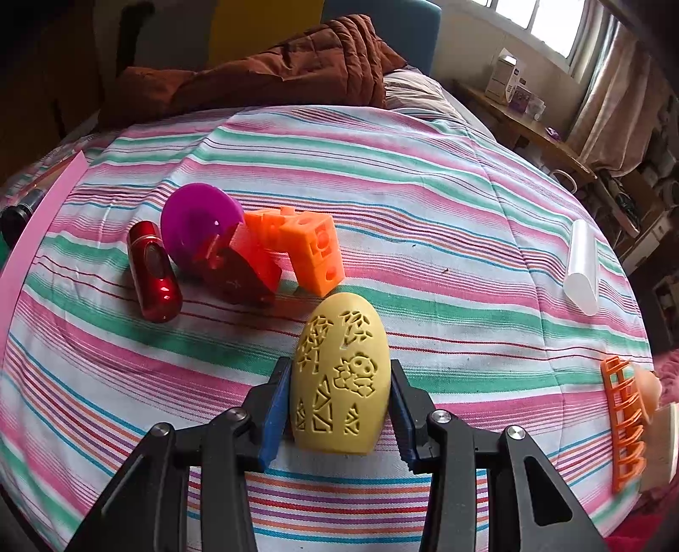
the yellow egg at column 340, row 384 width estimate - 4.0 centimetres.
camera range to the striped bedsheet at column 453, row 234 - 18.6 centimetres.
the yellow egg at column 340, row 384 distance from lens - 9.3 centimetres.
